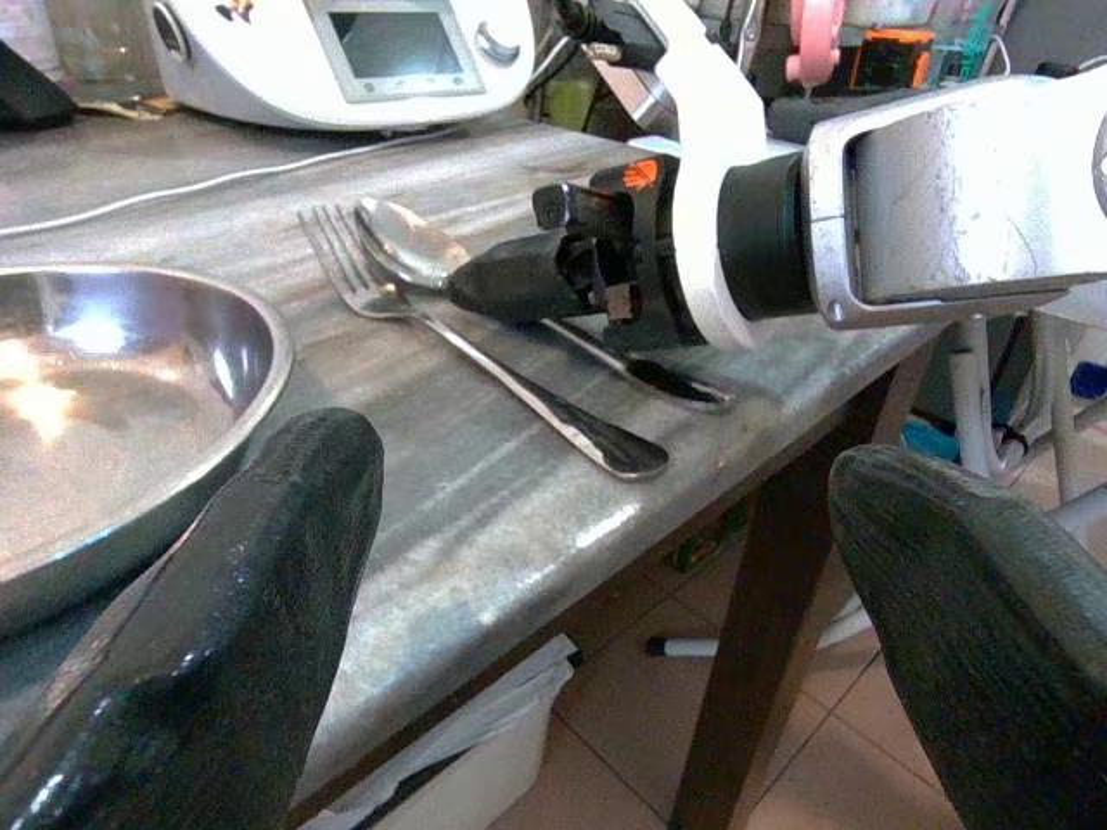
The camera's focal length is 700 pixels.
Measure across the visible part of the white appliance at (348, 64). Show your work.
Actual size ≈ 28.8 cm
Opposite edges: (159, 64), (531, 64)
Size in pixels = 531 - 159 = 372 px
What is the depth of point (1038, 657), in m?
0.062
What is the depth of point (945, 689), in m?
0.075
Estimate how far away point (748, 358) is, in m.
0.265
